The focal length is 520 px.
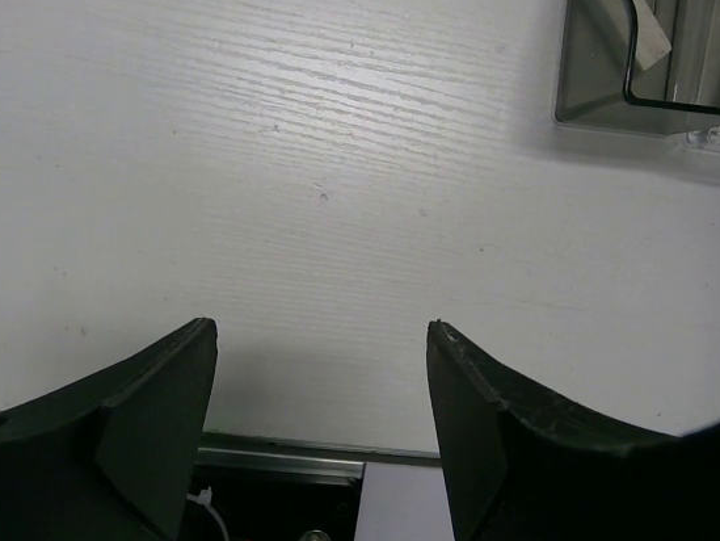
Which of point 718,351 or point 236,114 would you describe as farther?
point 718,351

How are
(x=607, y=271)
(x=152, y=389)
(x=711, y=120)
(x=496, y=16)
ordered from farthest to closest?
(x=607, y=271), (x=496, y=16), (x=711, y=120), (x=152, y=389)

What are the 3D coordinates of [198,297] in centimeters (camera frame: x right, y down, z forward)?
(-8.4, 1.4, 26.3)

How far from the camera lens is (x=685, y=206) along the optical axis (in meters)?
0.306

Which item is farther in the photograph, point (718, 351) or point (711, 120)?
point (718, 351)

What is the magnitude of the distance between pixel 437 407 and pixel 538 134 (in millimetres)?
203

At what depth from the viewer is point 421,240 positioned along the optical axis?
28.0 centimetres

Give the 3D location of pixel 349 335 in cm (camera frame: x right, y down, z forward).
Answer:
(-0.6, 3.5, 27.9)

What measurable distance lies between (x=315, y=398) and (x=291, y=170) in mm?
123

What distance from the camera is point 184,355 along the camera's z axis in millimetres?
118

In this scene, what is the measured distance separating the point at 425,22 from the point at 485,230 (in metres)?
0.113

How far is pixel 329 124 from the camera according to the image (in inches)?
10.44

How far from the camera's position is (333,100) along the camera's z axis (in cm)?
26.4

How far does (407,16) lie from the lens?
266mm

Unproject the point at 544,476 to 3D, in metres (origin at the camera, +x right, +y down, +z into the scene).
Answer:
(0.023, 0.026, 0.064)

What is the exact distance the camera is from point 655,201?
0.302 m

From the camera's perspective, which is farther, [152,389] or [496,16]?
[496,16]

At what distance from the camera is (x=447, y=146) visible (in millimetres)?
277

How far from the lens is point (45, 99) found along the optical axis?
0.790 ft

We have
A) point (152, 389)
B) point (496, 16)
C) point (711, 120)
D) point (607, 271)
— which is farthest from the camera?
point (607, 271)

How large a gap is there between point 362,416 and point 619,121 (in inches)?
8.13

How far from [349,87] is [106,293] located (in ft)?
0.533
